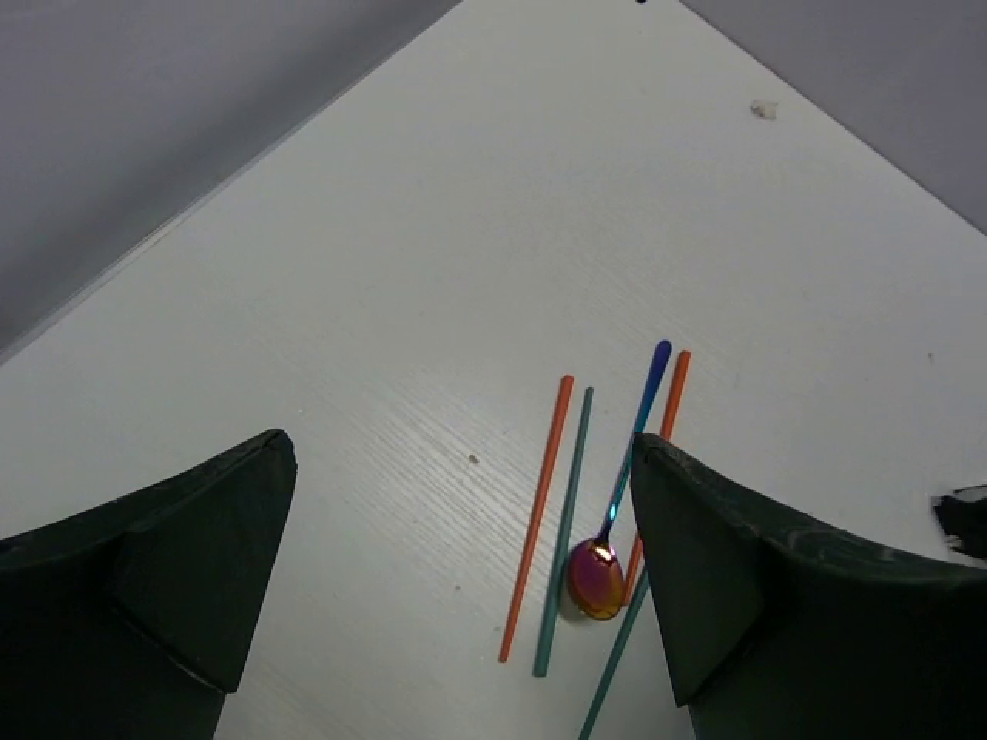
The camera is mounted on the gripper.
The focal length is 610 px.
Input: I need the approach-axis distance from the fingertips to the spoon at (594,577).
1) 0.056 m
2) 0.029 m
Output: 1)
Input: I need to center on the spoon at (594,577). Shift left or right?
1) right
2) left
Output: 1)
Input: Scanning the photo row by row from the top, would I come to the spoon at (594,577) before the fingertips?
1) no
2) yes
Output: 1)
